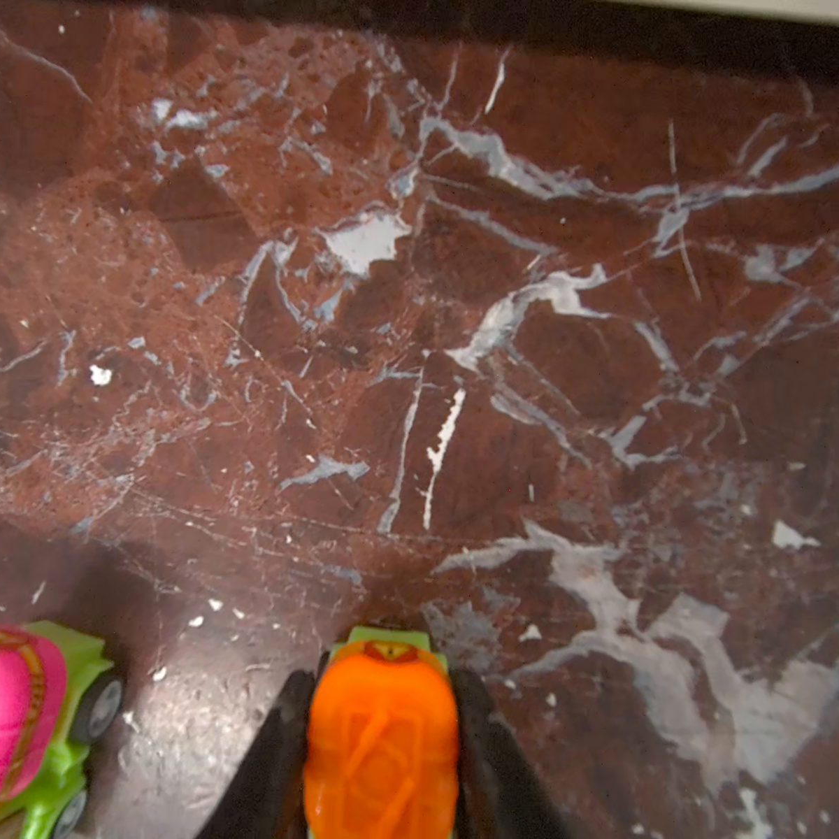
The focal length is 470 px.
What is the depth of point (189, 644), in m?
0.117
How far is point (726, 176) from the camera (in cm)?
11.8
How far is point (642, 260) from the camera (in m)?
0.117
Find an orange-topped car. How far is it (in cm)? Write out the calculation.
Position in the image: (380, 749)
Edge pixels: (307, 732), (458, 732)
Apparent span = 458 - 307 = 151 px
Actual span ≈ 2.5 cm
Depth = focal length × actual span / apparent span = 470 × 2.5 / 151 = 7.8 cm
